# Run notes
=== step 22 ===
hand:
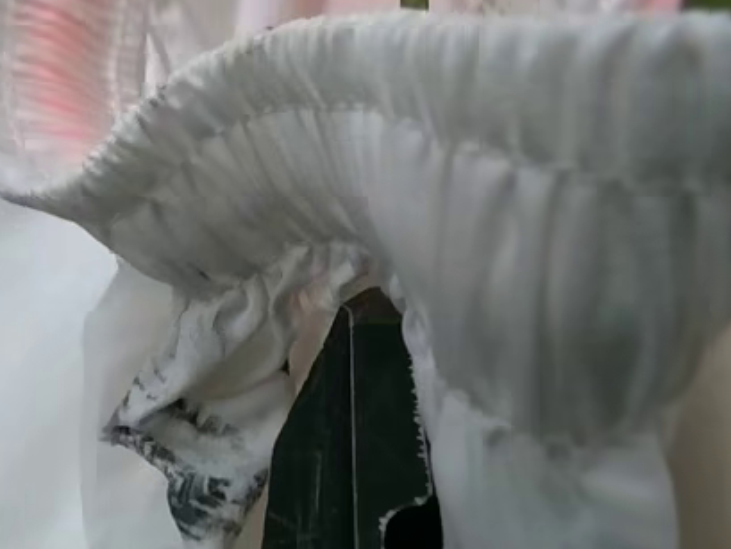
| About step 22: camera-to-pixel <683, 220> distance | 6.9 cm |
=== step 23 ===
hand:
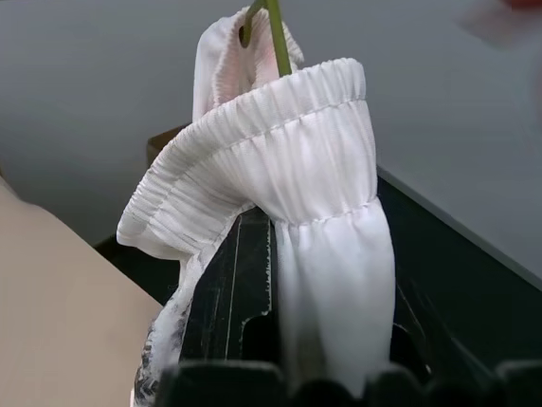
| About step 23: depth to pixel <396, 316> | 6.2 cm |
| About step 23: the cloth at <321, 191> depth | 6.7 cm |
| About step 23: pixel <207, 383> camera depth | 5.3 cm |
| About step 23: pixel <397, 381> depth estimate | 6.3 cm |
